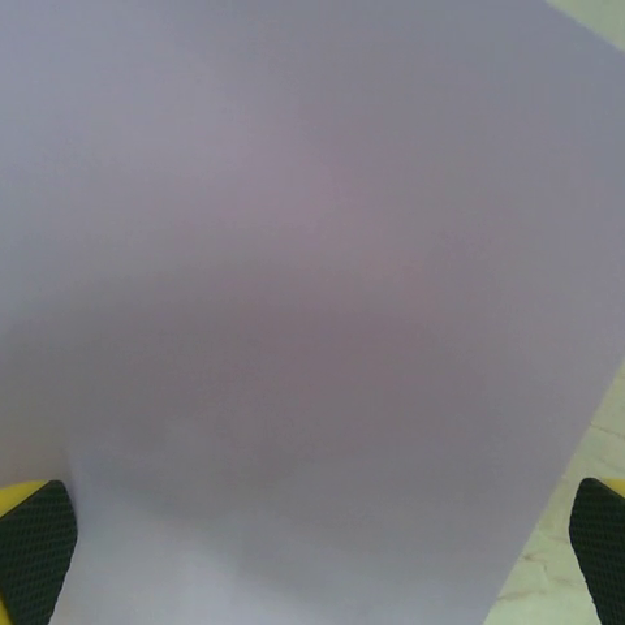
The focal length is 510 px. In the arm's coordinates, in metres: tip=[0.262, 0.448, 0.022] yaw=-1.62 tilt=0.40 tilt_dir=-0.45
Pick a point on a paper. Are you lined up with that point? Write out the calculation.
Paper: at (292, 276)
Spot straight below the gripper: (315, 488)
Offset right in the image ~ -0.004 m
Offset up in the image ~ 0.041 m
Image right, in the arm's axes = (cos(yaw), sin(yaw)) = (cos(-1.62), sin(-1.62)) = (-0.049, -0.999)
Image up, in the arm's axes = (-sin(yaw), cos(yaw)) = (0.999, -0.049)
Move = offset right * image right + offset up * image up = -0.004 * (-0.049, -0.999) + 0.041 * (0.999, -0.049) = (0.041, 0.002) m
New position = tip + move = (0.262, 0.448) + (0.041, 0.002) = (0.303, 0.450) m
Length of the move = sqrt(0.041**2 + 0.002**2) = 0.041 m
Lined up (within 0.02 m)? 0.041 >= 0.02, so no
